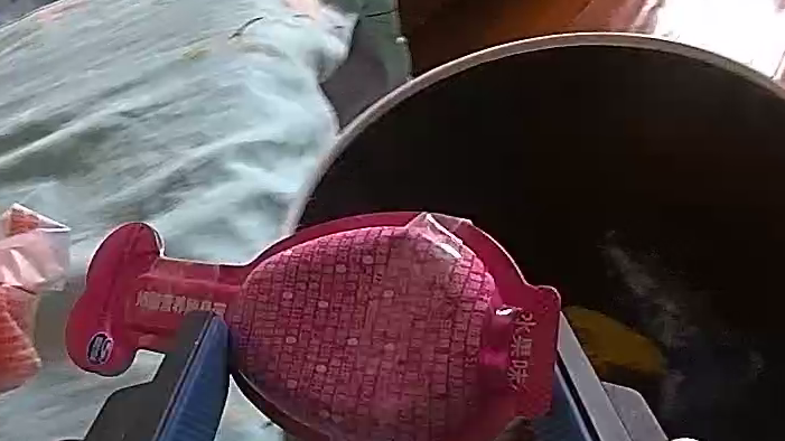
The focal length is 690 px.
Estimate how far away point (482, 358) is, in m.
0.099
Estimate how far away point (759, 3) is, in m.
0.936
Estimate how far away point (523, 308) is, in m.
0.101
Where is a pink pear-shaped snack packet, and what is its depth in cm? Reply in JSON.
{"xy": [389, 341], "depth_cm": 10.4}
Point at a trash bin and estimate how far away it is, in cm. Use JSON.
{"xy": [681, 195], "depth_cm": 27.3}
